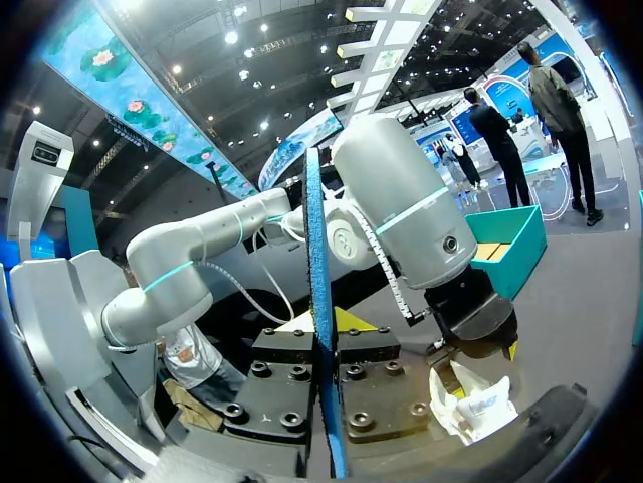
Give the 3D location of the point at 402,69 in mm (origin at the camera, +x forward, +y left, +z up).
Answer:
(5884, -2838, 6027)

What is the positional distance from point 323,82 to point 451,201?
7.319 m

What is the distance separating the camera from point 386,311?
29.75 inches

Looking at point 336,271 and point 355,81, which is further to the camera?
point 355,81

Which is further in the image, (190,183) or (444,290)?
(190,183)

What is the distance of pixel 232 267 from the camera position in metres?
2.453

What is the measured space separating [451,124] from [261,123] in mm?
6656

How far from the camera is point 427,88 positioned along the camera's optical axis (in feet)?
21.358

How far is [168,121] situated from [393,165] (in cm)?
638.8

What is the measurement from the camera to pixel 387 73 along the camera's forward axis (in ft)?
19.267

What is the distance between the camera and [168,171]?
17.757ft

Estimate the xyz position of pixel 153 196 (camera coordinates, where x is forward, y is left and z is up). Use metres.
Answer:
(5.661, 6.133, 1.248)

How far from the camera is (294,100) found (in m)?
5.929

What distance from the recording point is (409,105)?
701.1 centimetres

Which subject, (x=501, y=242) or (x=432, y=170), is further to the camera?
(x=501, y=242)

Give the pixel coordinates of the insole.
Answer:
(318, 283)

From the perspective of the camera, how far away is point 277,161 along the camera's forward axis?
675.2cm

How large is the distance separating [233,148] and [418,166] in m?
7.593
